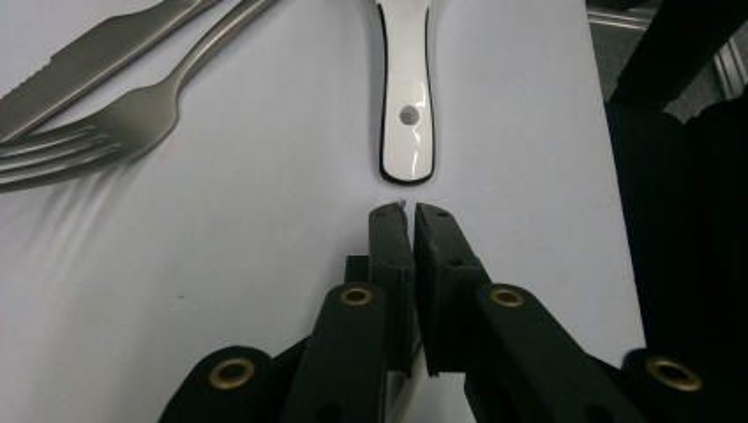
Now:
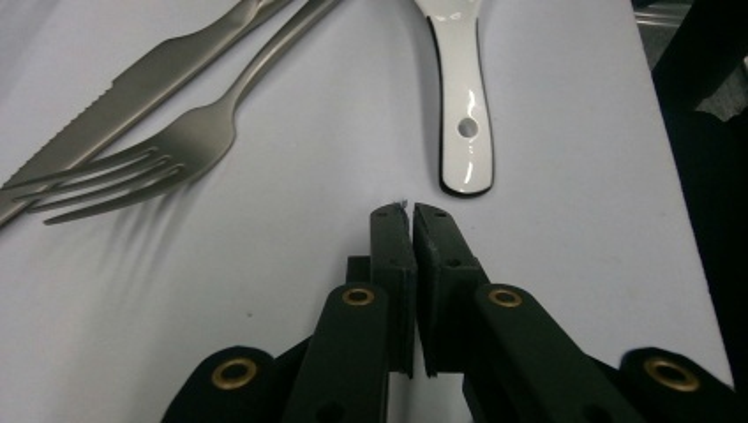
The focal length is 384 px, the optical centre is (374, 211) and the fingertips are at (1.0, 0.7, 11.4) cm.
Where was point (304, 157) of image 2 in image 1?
[247, 141]
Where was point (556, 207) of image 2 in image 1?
[495, 196]
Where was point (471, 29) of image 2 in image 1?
[421, 16]
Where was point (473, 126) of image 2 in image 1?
[415, 113]
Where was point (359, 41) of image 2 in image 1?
[311, 26]
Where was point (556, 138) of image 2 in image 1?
[500, 129]
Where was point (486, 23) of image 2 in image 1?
[440, 13]
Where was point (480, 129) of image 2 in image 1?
[422, 117]
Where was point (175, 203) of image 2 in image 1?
[112, 183]
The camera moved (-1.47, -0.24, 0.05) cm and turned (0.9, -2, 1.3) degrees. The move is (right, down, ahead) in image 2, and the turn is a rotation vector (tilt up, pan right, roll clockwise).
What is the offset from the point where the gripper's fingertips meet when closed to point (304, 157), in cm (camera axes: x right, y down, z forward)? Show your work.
Match in image 1: (247, 141)
Lens distortion: small
Corrected for the turn = (247, 141) rotated by (-0.9, 2, -1.3) degrees = (261, 151)
Parallax in x = 261 − 304 = -43 px
Pixels from centre = 261 − 374 = -113 px
Depth = (focal length × move right − pixels from centre × move ahead) / parallax = (384 × (-1.47) − (-113) × 0.05) / (-43) = (-564.48 − (-5.65)) / (-43) = -558.83 / (-43) = 13.0 cm
Right of the camera = (x − centre x) × depth / focal length = (304 − 374) × 13.0 / 384 = -2.4 cm
Down from the camera = (y − centre y) × depth / focal length = (157 − 211) × 13.0 / 384 = -1.8 cm
Offset = (right, down, depth) − fingertips = (-2.4, -1.8, 13.0) − (1.0, 0.7, 11.4) = (-3.4, -2.5, 1.6) cm
Is that point where the fingertips would close? no
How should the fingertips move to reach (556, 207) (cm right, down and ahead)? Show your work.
Match in image 1: (495, 196)
Lens distortion: small
Corrected for the turn = (495, 196) rotated by (-0.9, 2, -1.3) degrees = (510, 199)
Parallax in x = 510 − 556 = -46 px
Pixels from centre = 510 − 374 = 136 px
Depth = (focal length × move right − pixels from centre × move ahead) / parallax = (384 × (-1.47) − 136 × 0.05) / (-46) = (-564.48 − 6.8) / (-46) = -571.28 / (-46) = 12.4 cm
Right of the camera = (x − centre x) × depth / focal length = (556 − 374) × 12.4 / 384 = 5.9 cm
Down from the camera = (y − centre y) × depth / focal length = (207 − 211) × 12.4 / 384 = -0.1 cm
Offset = (right, down, depth) − fingertips = (5.9, -0.1, 12.4) − (1.0, 0.7, 11.4) = (4.9, -0.8, 1.0) cm
Is that point where the fingertips would close? maybe
